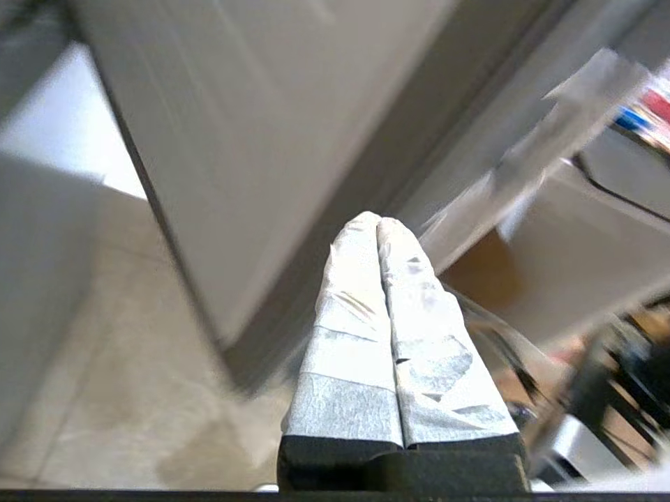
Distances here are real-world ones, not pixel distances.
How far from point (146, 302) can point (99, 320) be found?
0.401 ft

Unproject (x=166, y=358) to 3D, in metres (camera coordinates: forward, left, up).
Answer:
(1.176, 0.436, -0.274)

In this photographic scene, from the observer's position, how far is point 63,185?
725 millimetres

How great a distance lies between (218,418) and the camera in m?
1.143

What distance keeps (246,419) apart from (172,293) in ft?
1.306

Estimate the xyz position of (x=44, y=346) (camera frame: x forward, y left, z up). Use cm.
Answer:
(86.0, 55.1, -18.1)

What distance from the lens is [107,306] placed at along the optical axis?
3.898ft

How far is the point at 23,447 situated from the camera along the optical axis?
825 millimetres

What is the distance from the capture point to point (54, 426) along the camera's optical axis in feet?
3.234

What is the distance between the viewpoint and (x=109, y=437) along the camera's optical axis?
103.0 centimetres

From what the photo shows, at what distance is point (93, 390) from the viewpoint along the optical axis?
1066mm

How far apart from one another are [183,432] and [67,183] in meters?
0.652

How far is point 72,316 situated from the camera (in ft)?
3.420

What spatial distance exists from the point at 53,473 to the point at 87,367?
23.2cm

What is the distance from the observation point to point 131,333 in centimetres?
117.3

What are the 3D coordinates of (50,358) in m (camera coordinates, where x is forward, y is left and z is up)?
(0.921, 0.577, -0.216)
